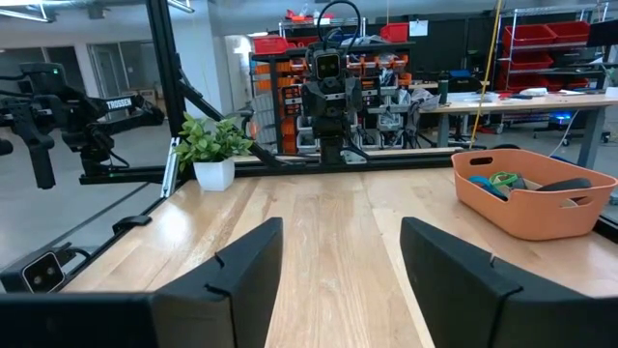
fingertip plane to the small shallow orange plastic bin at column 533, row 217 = 26.8 cm
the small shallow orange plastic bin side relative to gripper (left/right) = right
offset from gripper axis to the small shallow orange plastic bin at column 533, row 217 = right 28.1 cm, down 13.8 cm
